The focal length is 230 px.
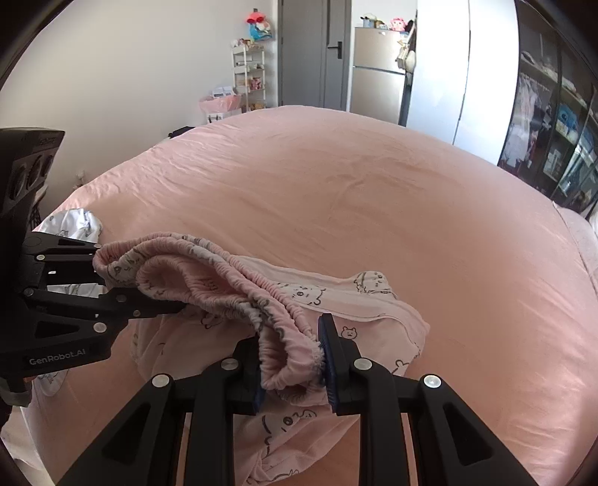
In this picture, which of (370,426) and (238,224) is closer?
(370,426)

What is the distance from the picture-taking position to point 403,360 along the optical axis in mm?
133

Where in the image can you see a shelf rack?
(249, 79)

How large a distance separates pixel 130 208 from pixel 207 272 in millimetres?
291

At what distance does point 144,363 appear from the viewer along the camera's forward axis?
0.130 metres

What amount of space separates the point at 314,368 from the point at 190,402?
0.160 feet

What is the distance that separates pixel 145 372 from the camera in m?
0.127

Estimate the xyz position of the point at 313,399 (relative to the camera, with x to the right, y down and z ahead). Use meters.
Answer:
(0.007, 0.064, 0.093)

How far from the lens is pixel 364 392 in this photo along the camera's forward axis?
0.218 ft

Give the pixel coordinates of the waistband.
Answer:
[224, 277]

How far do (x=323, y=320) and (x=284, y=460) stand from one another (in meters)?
0.095

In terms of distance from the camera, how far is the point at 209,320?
145mm

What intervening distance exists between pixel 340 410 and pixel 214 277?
0.085 meters

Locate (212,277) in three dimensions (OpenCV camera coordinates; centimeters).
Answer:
(-4.4, 0.9, 11.4)

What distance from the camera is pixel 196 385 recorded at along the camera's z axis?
0.068m

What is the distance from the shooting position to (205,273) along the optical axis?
4.46 inches

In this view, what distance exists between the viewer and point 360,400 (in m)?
0.066

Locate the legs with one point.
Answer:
(374, 310)

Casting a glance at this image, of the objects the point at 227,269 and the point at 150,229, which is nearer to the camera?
the point at 227,269

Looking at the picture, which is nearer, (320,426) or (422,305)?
(320,426)
